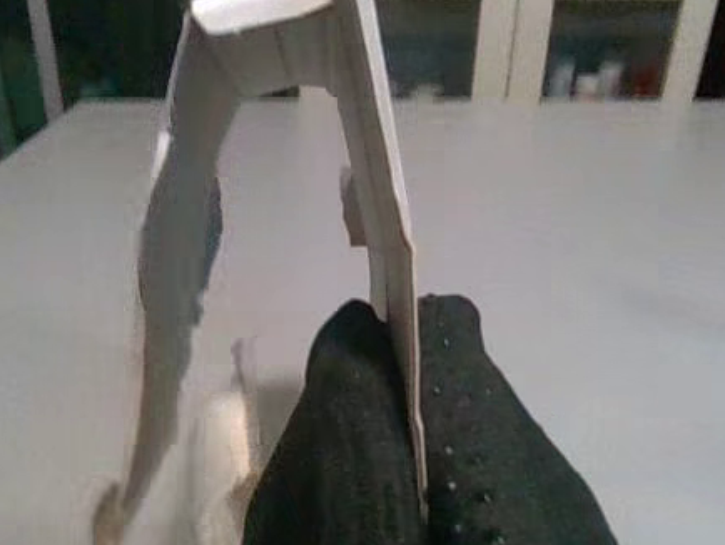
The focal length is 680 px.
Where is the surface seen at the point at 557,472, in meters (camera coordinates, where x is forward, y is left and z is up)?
(0.065, -0.018, -0.019)

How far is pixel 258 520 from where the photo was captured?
0.215 feet

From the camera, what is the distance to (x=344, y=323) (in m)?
0.084

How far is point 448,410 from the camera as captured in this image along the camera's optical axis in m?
0.068

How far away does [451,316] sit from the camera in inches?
3.27

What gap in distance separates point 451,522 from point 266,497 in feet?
0.061

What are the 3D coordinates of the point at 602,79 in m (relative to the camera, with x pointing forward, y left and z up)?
(1.231, -0.427, 0.345)

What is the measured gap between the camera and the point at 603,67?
1.219m

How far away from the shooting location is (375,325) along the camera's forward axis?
8.4 centimetres

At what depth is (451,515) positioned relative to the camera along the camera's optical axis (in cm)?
6.0

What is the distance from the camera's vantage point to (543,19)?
1117 millimetres

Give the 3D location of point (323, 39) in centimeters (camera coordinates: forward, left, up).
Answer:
(10.5, 0.6, 3.6)

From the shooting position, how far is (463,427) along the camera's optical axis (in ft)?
0.216
